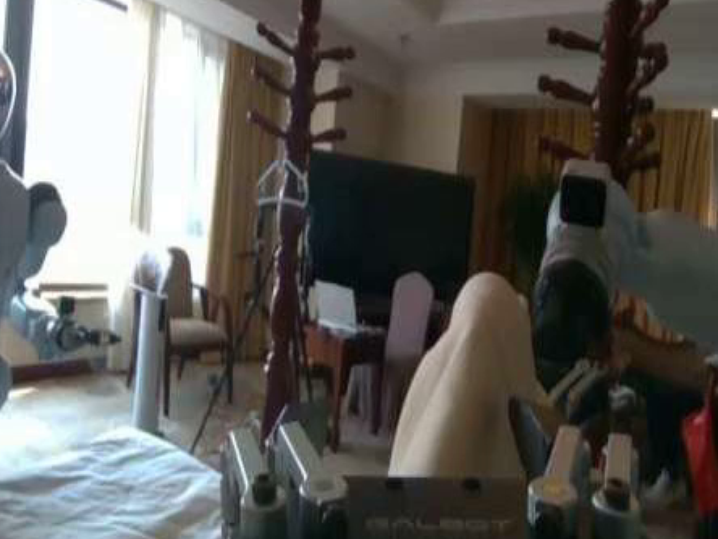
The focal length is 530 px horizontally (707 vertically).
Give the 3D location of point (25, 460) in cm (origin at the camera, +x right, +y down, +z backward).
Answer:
(-176.5, 75.7, -294.4)

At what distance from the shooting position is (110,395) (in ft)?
12.955

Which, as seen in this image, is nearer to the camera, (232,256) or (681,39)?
(681,39)

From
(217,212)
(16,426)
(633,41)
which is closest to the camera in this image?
(633,41)

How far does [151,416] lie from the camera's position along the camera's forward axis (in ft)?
11.291

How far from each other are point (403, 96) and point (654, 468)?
11.574ft

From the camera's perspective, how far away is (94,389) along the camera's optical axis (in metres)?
4.046

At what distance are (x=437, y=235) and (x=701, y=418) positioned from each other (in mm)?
2412

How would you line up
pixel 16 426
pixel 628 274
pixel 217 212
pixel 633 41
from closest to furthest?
pixel 628 274 → pixel 633 41 → pixel 16 426 → pixel 217 212

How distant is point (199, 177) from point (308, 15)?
12.440 ft

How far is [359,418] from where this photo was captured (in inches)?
171.21

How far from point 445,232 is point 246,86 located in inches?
87.13

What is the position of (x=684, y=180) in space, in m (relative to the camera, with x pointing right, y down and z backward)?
(2.964, -0.605, -4.538)

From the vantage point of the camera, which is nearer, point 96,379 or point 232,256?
point 96,379

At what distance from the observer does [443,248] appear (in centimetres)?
468.7

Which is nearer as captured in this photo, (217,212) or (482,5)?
(482,5)

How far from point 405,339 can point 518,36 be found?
6.974 ft

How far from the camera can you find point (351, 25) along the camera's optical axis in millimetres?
4659

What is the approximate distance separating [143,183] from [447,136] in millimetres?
2852

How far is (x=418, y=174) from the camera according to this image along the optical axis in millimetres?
4655

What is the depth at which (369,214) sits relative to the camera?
4677mm

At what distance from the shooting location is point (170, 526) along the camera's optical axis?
1.236 metres

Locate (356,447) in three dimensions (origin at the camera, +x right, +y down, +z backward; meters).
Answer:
(-0.004, 0.940, -3.772)
